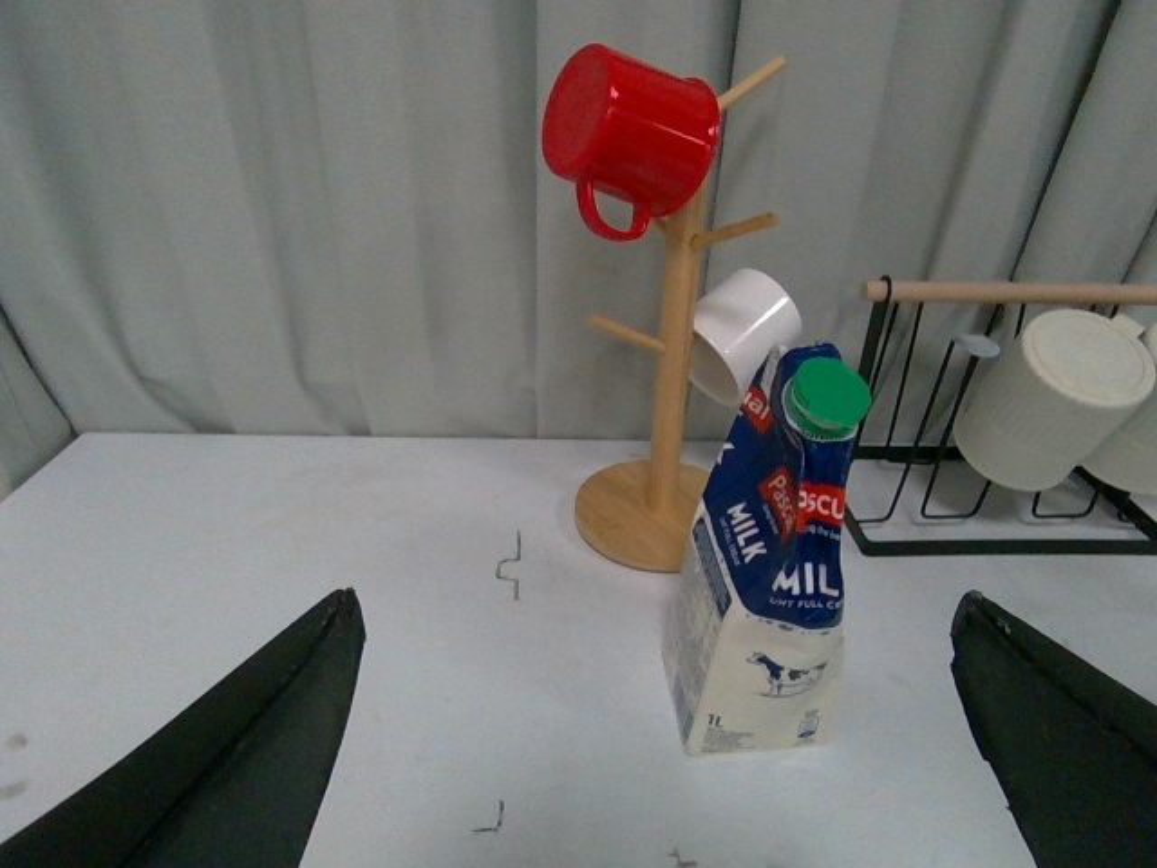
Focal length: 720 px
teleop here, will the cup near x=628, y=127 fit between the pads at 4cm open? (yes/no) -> no
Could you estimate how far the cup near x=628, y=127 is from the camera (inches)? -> 13.7in.
